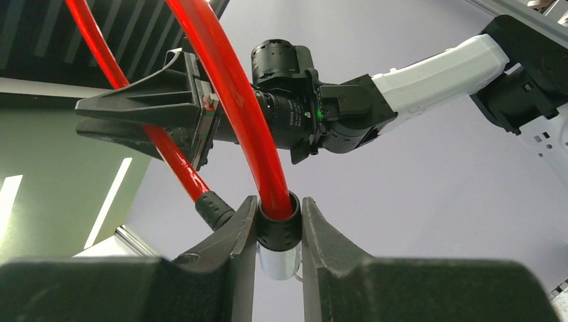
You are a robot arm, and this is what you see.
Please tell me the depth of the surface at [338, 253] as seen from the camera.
0.077 meters
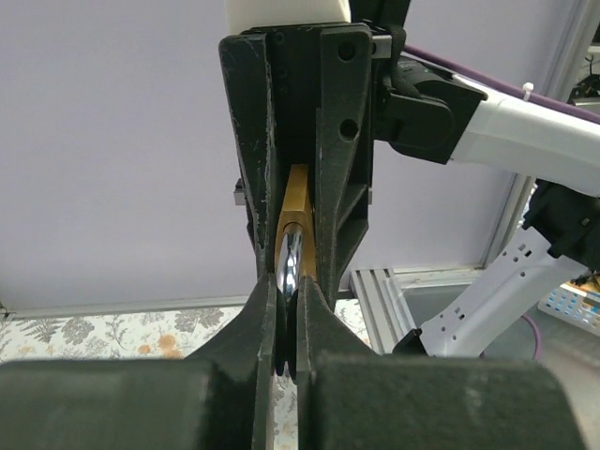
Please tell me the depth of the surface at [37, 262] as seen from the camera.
0.749 meters
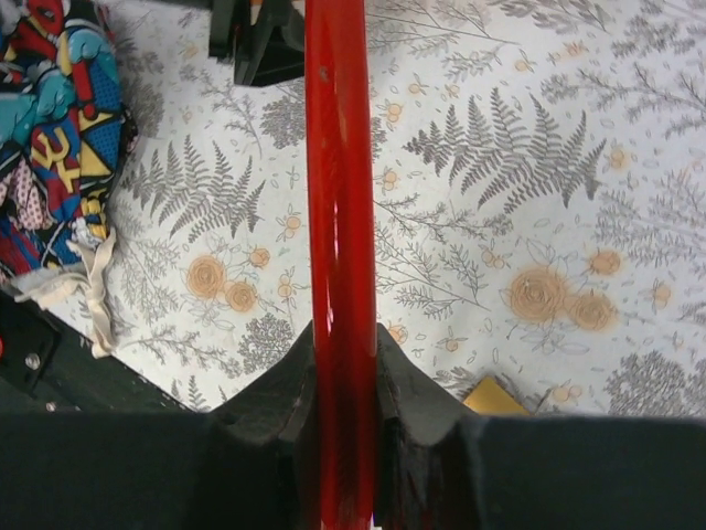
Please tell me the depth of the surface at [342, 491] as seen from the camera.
0.100 meters
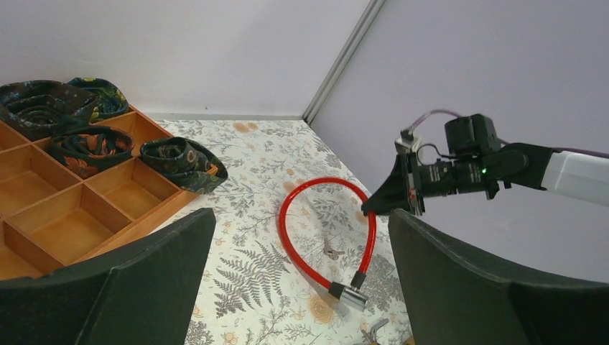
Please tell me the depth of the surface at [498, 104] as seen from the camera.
0.669 meters
